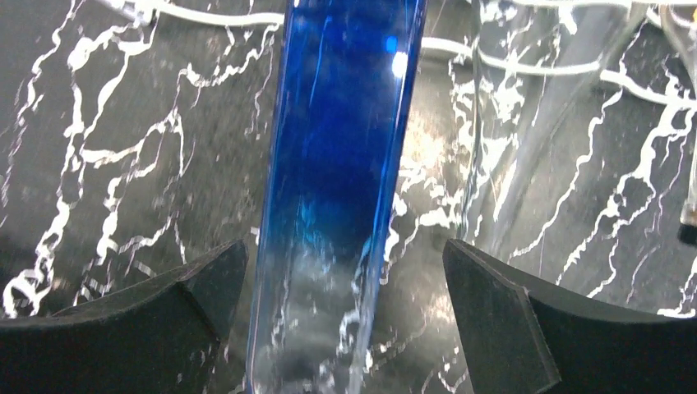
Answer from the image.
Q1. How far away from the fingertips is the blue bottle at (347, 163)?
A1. 3.3 inches

